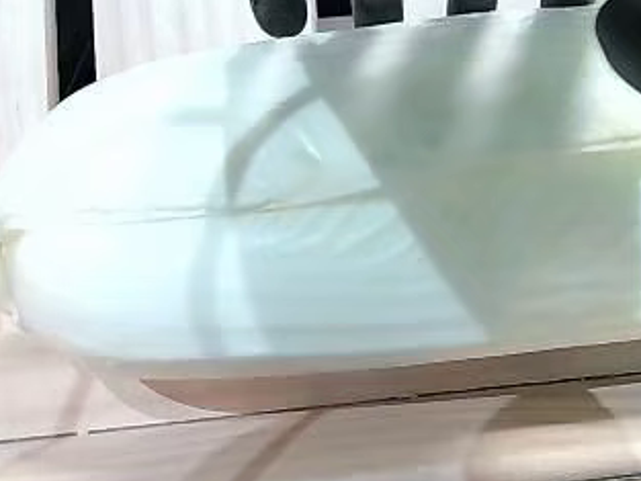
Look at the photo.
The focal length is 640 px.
Q1. please estimate depth for the spot at pixel (277,97)
A1. 11.8 cm

Q2. Say how far the spot at pixel (515,107) is from the spot at pixel (619,434).
A2. 5.6 cm

Q3. Quick one: depth of the spot at pixel (619,434)?
A3. 9.9 cm

Q4. Where along the depth axis is the spot at pixel (592,179), counting from the camera?
A4. 10.1 cm

